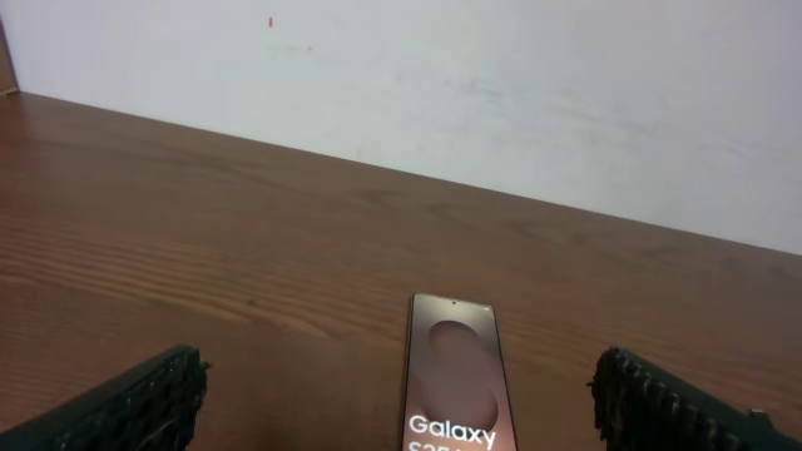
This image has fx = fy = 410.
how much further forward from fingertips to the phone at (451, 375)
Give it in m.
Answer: 0.147 m
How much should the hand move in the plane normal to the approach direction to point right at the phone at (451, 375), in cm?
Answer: Right by 3.5 cm, down by 15.5 cm
